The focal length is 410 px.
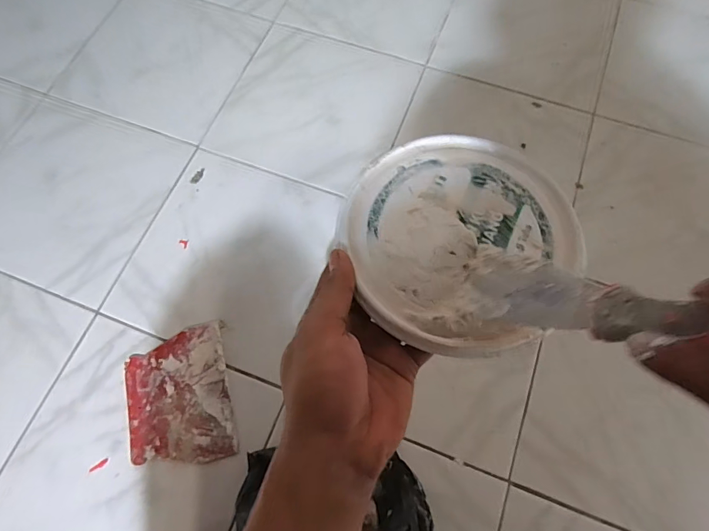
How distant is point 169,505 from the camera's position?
0.504 meters

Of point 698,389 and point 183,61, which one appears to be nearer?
point 698,389

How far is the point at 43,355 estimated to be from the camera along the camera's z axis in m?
0.571

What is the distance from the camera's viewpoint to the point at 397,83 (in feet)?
2.400

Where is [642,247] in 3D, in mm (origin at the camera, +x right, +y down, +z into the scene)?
(447, -28, 640)

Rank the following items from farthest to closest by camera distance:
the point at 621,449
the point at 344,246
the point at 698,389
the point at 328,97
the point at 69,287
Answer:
the point at 328,97, the point at 69,287, the point at 621,449, the point at 344,246, the point at 698,389

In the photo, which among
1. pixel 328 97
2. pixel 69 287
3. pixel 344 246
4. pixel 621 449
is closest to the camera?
pixel 344 246

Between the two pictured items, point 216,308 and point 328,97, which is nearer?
point 216,308

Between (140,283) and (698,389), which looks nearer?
(698,389)

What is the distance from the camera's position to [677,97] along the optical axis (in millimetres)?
728

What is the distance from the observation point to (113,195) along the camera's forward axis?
0.657 m

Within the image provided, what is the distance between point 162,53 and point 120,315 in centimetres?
49.4

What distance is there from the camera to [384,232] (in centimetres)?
30.1

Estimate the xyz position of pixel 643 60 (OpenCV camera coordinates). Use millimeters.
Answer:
(527, -375, 753)

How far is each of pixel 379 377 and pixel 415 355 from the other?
0.107ft

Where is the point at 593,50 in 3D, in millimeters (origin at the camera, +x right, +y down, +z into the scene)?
(440, -397, 759)

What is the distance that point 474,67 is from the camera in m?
0.742

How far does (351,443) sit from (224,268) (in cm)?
44.3

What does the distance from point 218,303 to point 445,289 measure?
42.0 cm

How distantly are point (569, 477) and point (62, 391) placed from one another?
681 millimetres

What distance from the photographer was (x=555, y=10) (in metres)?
0.784

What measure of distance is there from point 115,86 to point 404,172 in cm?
66.2

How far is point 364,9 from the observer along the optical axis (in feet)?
2.615
